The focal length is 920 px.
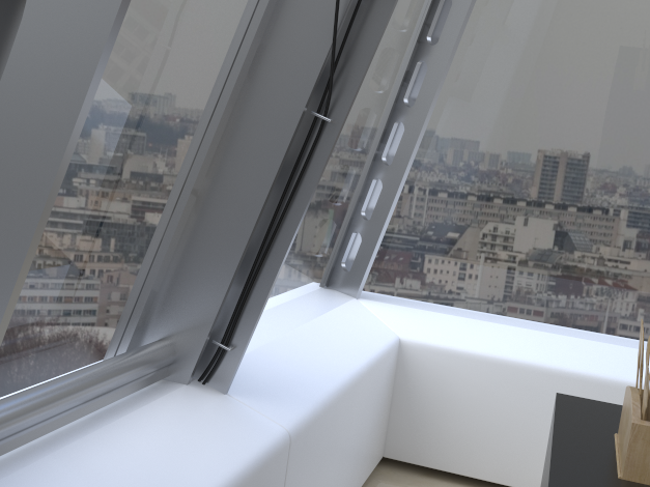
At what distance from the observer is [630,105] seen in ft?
13.6

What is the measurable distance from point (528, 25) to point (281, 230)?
2.09 m

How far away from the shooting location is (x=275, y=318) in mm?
3802

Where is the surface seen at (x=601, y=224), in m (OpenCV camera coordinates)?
(1.30, -0.09, 4.36)

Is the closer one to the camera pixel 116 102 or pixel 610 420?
pixel 116 102

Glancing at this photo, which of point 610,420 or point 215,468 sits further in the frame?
point 610,420

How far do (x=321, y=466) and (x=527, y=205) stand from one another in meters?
1.91

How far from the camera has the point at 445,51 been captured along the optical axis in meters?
4.12

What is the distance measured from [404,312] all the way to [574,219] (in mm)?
922

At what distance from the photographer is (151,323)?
263 centimetres

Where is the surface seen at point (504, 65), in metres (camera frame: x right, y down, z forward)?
(0.82, -0.81, 4.25)

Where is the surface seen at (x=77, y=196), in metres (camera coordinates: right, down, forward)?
(-0.54, -0.10, 1.99)

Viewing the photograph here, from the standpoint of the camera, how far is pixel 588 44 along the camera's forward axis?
4.11 m

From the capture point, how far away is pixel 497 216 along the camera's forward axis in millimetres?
4503

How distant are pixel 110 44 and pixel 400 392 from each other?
129 inches

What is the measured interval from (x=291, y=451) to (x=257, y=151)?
34.6 inches

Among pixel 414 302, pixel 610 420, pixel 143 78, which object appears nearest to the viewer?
pixel 143 78

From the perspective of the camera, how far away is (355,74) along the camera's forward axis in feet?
8.27

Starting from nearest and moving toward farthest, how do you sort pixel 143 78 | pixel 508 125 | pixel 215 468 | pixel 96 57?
pixel 96 57 < pixel 143 78 < pixel 215 468 < pixel 508 125

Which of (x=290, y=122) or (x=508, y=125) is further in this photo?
(x=508, y=125)

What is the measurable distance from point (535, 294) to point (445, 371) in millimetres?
684

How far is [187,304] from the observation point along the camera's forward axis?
8.54 ft

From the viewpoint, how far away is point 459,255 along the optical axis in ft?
15.2
